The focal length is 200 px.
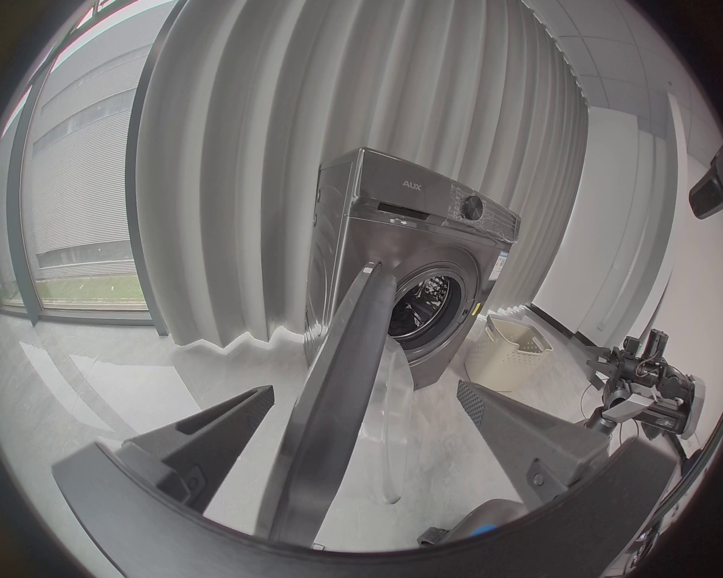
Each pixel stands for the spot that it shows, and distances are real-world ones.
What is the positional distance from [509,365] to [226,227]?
1396 mm

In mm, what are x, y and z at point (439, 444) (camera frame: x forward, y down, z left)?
(617, 626, -317)

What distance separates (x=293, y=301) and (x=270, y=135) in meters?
0.693

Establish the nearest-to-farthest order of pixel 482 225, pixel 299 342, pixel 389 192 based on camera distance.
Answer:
pixel 389 192
pixel 482 225
pixel 299 342

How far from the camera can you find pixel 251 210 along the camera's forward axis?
0.609 meters

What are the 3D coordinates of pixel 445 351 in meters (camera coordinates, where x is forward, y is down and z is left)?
(0.731, 0.254, -0.343)

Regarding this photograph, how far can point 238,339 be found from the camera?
0.899 meters

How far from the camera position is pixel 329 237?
44.9cm

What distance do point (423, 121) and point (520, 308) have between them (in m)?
2.309

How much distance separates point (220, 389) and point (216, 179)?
0.797m

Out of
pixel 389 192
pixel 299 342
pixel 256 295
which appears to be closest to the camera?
pixel 389 192

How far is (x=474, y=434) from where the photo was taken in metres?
0.659

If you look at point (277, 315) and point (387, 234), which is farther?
point (277, 315)

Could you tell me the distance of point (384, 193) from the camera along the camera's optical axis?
0.324 m

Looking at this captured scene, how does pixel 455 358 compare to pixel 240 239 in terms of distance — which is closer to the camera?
pixel 240 239

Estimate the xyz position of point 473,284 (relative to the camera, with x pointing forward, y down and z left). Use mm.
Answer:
(584, -12, -369)

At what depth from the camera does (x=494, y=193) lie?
96.1cm

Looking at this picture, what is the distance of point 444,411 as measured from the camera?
76.4cm

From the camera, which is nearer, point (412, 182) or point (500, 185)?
point (412, 182)

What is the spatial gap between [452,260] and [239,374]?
3.046ft

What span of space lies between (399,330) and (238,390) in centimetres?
70.2

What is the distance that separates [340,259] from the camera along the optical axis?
1.239ft

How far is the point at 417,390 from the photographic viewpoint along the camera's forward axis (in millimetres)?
856
